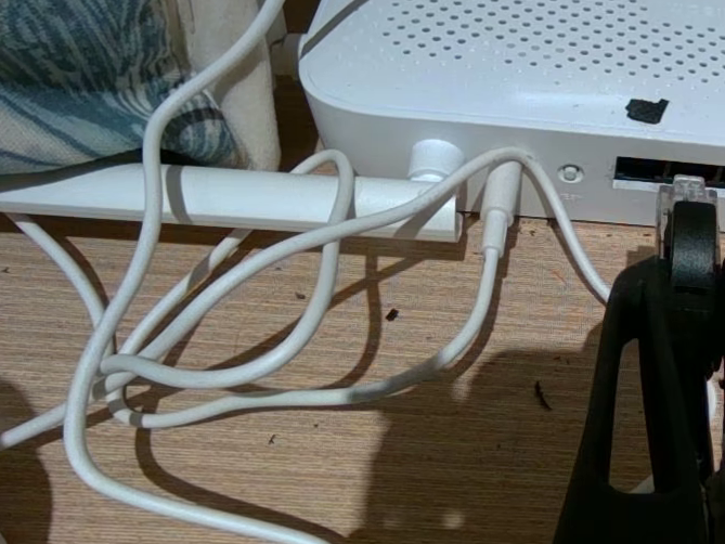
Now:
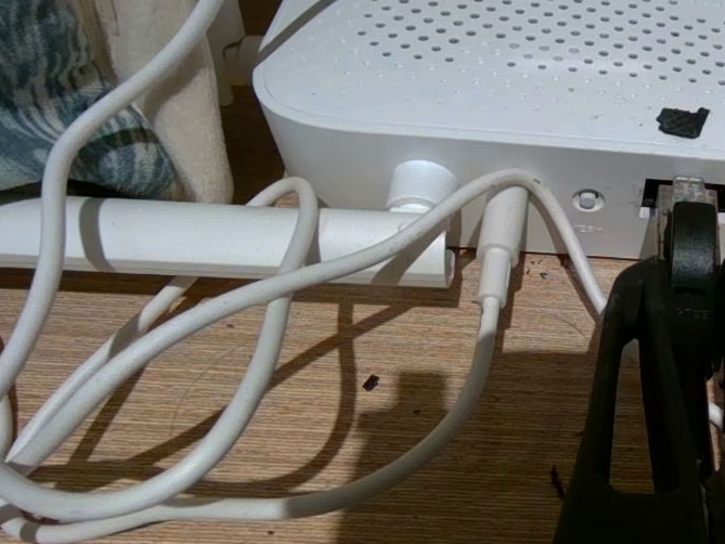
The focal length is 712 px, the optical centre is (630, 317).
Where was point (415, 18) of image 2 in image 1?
[429, 21]
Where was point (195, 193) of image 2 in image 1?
[251, 160]
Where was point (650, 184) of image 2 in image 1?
[622, 162]
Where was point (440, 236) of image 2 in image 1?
[450, 201]
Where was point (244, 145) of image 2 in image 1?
[284, 121]
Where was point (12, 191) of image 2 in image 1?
[114, 157]
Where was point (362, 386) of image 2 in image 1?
[385, 317]
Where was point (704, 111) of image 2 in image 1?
[665, 101]
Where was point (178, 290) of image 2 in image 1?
[235, 240]
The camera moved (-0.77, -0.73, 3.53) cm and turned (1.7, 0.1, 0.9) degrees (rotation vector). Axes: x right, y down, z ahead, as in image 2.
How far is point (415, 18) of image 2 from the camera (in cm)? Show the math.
In image 1: (429, 21)
Lens distortion: small
Without the rotation = (429, 21) rotated by (-1.7, -0.1, -0.9) degrees = (426, 48)
Disparity in y = 48 - 18 = 30 px
Pixels from centre = 48 - 317 = -269 px
Depth = (focal length · move down - pixels from centre · move ahead) / disparity = (712 · (-0.73) - (-269) · 3.53) / 30 = (-519.76 - (-949.57)) / 30 = 429.81 / 30 = 14.3 cm
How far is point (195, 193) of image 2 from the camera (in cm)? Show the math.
In image 1: (251, 160)
Lens distortion: small
Without the rotation = (251, 160) rotated by (-1.7, -0.1, -0.9) degrees = (249, 188)
Disparity in x = 249 - 195 = 54 px
Pixels from centre = 249 - 630 = -381 px
Depth = (focal length · move right - pixels from centre · move ahead) / disparity = (712 · (-0.77) - (-381) · 3.53) / 54 = (-548.24 - (-1344.93)) / 54 = 796.69 / 54 = 14.8 cm
